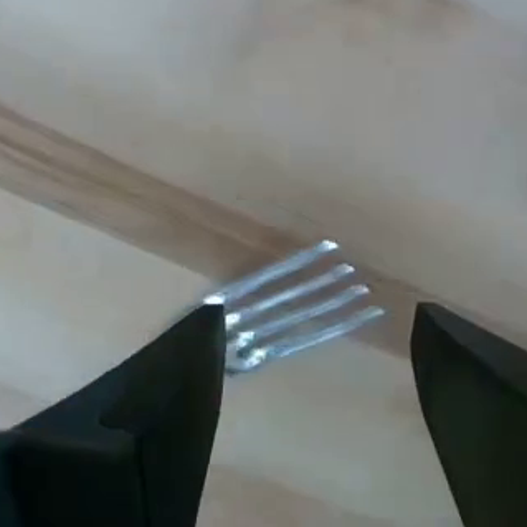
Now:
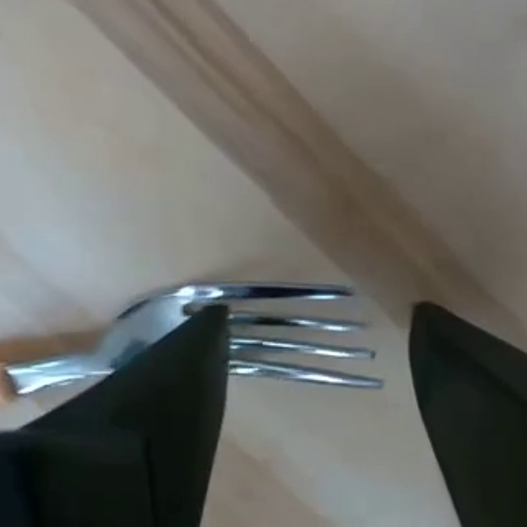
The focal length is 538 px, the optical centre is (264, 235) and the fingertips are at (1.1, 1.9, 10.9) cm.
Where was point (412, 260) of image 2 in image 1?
[246, 244]
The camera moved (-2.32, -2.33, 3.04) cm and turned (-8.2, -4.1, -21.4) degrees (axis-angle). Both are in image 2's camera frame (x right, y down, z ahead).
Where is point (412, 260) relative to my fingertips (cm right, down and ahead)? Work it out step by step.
In image 1: (246, 244)
Lens distortion: small
With the camera's turn undone = (246, 244) rotated by (8.2, 4.1, 21.4) degrees = (296, 168)
Shift in x = 296 − 412 = -116 px
Pixels from centre = 296 − 264 = 32 px
Depth = (focal length × move right − pixels from centre × move ahead) ÷ shift = (538 × (-2.32) − 32 × 3.04) ÷ (-116) = (-1248.16 − 97.28) ÷ (-116) = -1345.44 ÷ (-116) = 11.6 cm
Right of the camera = (x − centre x) × depth ÷ focal length = (412 − 264) × 11.6 ÷ 538 = 3.2 cm
Down from the camera = (y − centre y) × depth ÷ focal length = (260 − 235) × 11.6 ÷ 538 = 0.5 cm
Offset = (right, down, depth) − fingertips = (3.2, 0.5, 11.6) − (1.1, 1.9, 10.9) = (2.1, -1.4, 0.7) cm
Between the fingers? maybe
